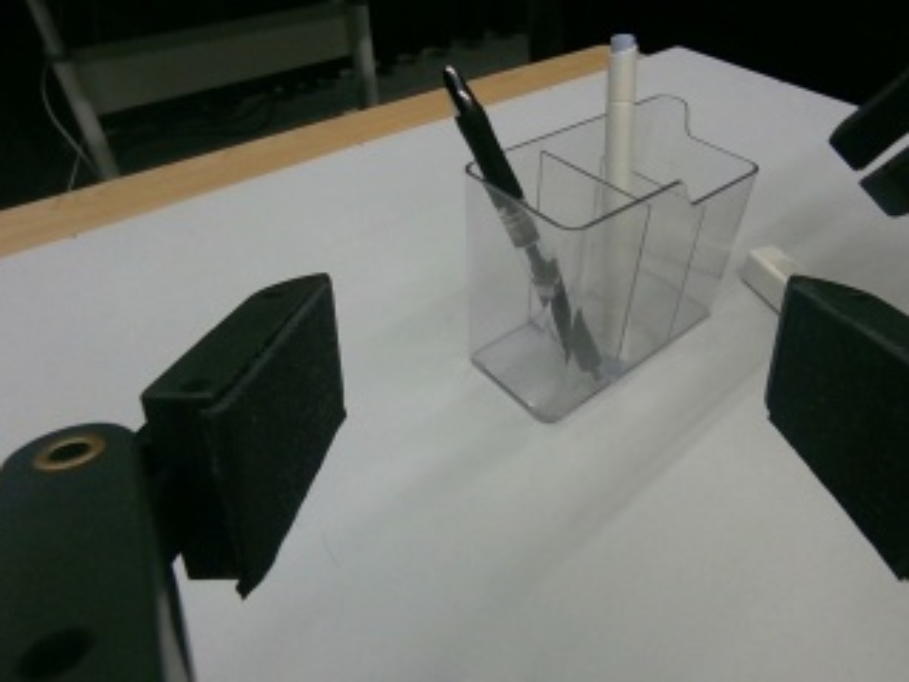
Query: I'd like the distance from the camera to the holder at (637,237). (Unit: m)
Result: The holder at (637,237) sits about 0.234m away.
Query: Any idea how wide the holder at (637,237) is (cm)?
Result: Looks like 14.5cm.
